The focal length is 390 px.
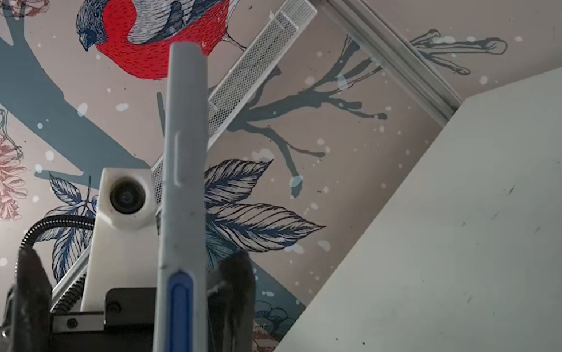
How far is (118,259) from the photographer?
20.5 cm

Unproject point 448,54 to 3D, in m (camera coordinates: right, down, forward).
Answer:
(0.277, -0.194, 0.809)

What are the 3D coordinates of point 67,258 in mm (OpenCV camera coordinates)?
(-402, 143, 653)

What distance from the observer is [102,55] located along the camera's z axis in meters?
0.70

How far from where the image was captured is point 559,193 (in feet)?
1.67

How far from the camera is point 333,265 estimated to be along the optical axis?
82.0cm

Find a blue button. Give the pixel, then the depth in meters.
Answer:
(180, 328), 0.074 meters

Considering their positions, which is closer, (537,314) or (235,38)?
(537,314)

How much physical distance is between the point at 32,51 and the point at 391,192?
0.74 meters

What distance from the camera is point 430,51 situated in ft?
2.72

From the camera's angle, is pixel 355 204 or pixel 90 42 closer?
pixel 90 42

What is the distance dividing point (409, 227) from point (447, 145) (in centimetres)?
17.4

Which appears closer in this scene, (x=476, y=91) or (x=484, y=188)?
(x=484, y=188)

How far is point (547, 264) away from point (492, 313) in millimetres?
65

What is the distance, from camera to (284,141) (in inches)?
31.64

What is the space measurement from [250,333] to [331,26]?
778mm

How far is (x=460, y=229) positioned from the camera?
1.902 ft

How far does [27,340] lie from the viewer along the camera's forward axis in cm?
11.0
